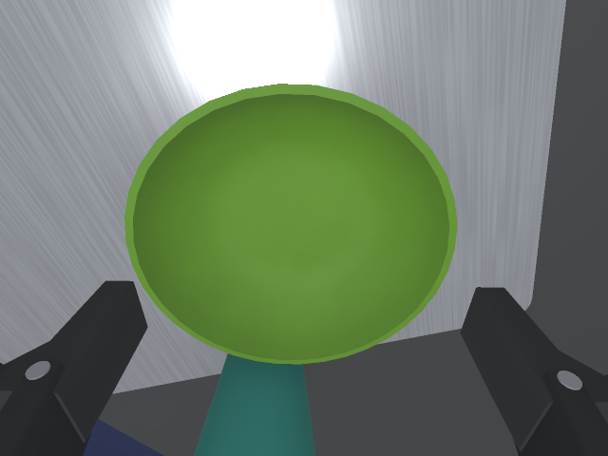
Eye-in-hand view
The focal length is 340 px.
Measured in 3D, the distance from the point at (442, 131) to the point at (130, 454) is 185.6 cm.
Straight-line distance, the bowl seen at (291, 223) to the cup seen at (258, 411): 8.8 cm.
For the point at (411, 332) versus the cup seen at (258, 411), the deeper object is the point at (411, 332).
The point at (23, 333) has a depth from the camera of 20.3 cm.
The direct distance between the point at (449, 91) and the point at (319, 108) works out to 5.9 cm.
